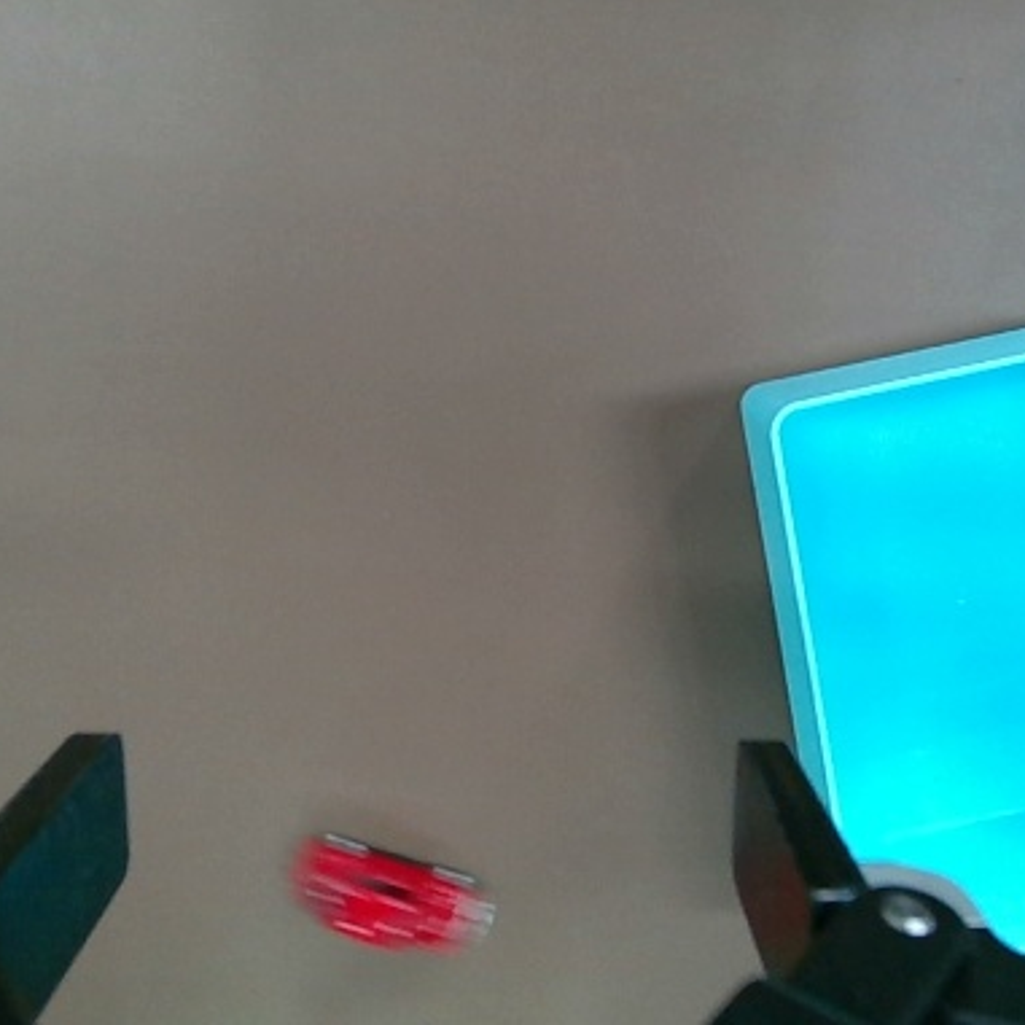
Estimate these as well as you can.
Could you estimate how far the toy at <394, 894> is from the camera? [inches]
25.2 in

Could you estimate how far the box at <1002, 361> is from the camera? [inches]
19.8 in

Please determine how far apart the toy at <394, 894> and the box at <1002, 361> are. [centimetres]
47.0 cm

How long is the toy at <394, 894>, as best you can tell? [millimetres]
128 mm

